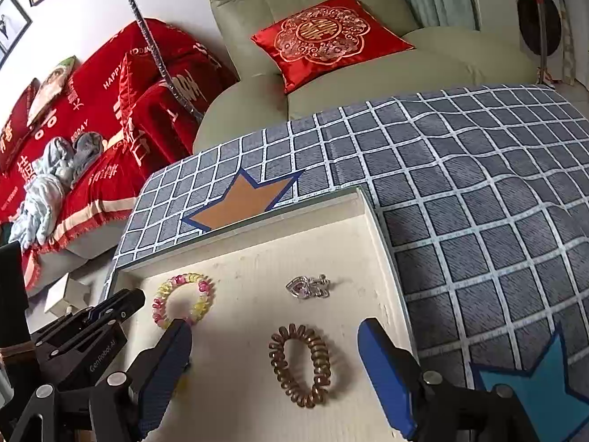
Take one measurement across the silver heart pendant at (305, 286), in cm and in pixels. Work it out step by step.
Actual size ~ 3.4 cm
Edges: (286, 288), (329, 285)
Size in the image = sqrt((329 - 286)**2 + (288 - 285)**2) = 43 px
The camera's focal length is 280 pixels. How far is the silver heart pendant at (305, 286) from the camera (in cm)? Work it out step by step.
Distance from the camera = focal length * actual size / size in the image = 280 * 3.4 / 43 = 22.1 cm
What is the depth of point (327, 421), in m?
0.155
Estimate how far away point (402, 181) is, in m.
0.236
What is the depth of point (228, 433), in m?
0.174
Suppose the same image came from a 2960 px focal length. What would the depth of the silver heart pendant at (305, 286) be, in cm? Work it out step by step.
Distance from the camera = focal length * actual size / size in the image = 2960 * 3.4 / 43 = 234.0 cm
